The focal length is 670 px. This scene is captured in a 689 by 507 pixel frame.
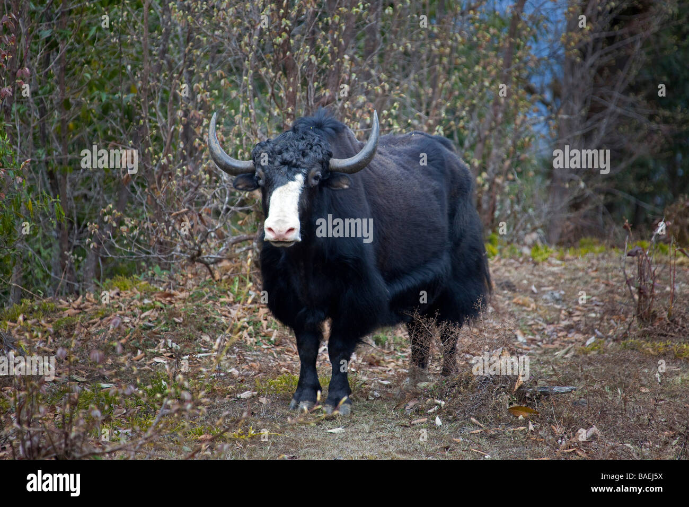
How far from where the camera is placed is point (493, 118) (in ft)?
41.7

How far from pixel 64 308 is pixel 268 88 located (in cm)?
370

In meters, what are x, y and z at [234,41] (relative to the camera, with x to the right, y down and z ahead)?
(-1.34, -2.59, 8.13)

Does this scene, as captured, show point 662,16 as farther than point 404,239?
Yes

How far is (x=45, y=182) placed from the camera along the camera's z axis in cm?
950

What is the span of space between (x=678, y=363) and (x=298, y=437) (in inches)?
157

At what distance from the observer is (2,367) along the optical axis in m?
5.36

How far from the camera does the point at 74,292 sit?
916cm

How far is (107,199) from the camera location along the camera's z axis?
10125mm

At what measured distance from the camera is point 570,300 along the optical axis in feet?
29.9

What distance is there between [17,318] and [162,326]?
167 cm

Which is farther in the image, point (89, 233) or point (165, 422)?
point (89, 233)

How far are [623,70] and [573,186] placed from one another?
134 inches

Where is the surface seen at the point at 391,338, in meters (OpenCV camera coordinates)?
(0.58, 1.05, 8.19)

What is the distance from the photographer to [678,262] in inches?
409

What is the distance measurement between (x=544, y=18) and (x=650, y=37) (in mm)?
4827

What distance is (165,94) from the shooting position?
9.59m

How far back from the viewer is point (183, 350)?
22.2 feet

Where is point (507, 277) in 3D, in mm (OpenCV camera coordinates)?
(2479, 367, 10125)

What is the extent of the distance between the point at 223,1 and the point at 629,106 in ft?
37.6
